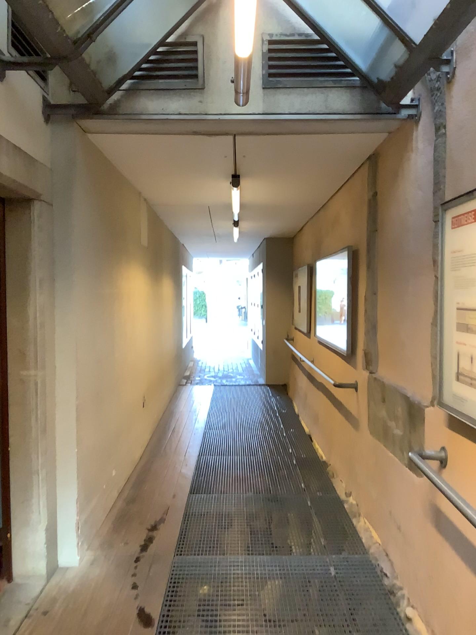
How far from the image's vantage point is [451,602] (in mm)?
2162

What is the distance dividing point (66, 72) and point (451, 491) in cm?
254

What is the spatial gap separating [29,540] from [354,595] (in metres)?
1.79

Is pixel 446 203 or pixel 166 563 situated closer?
pixel 446 203

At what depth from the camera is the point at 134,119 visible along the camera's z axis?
9.91ft

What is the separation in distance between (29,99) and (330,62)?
164cm

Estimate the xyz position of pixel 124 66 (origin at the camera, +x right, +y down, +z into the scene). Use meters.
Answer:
(-0.62, -1.34, 2.86)

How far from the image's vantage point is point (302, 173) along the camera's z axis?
14.1 ft

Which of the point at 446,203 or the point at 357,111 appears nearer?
the point at 446,203

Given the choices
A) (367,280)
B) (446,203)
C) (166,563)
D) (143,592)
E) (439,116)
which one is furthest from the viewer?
(367,280)

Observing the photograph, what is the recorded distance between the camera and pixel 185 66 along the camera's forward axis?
119 inches

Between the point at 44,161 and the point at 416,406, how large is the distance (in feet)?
7.88

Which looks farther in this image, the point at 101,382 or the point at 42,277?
the point at 101,382

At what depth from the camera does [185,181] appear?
4.54m

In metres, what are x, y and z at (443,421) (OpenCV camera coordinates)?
(0.91, 0.47, 2.36)

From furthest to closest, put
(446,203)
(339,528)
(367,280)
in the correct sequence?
1. (367,280)
2. (339,528)
3. (446,203)

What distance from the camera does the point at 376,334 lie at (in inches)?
149

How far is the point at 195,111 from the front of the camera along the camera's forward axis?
9.88 feet

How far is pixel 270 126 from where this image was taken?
304cm

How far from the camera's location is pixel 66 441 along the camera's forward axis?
10.2ft

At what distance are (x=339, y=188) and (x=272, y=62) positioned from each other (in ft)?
6.11

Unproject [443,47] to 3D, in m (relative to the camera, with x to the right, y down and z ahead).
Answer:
(0.86, -1.12, 2.22)

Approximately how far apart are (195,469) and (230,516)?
1.06 metres
